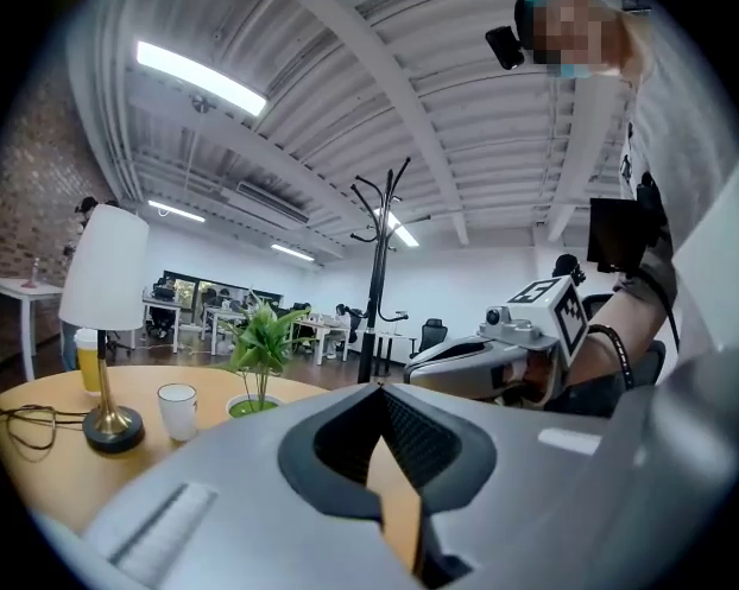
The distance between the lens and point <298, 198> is 3.103 m.
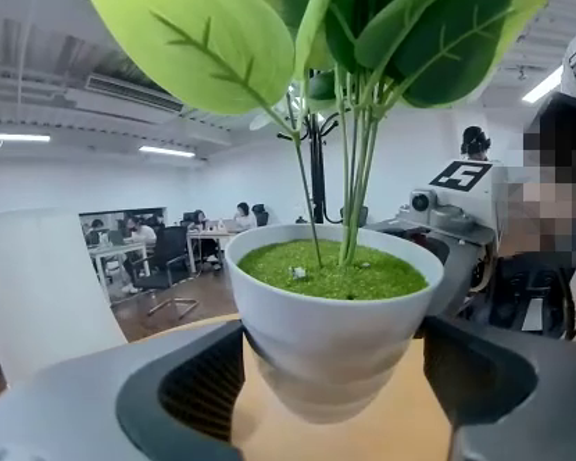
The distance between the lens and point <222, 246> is 4.751 m.
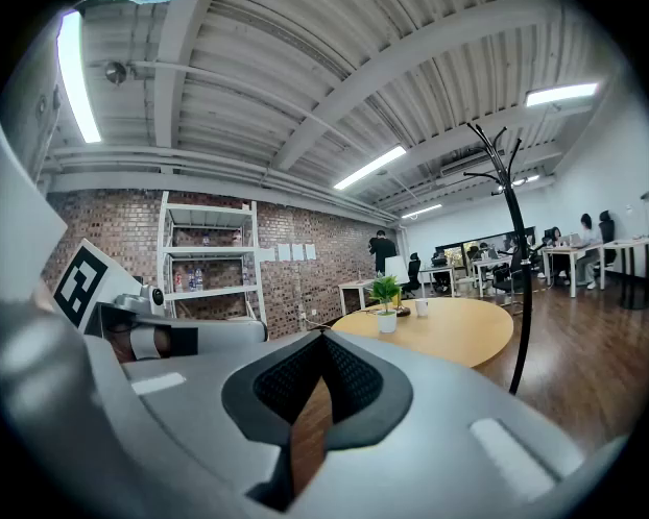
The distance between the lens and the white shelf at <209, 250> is 1.397 m.
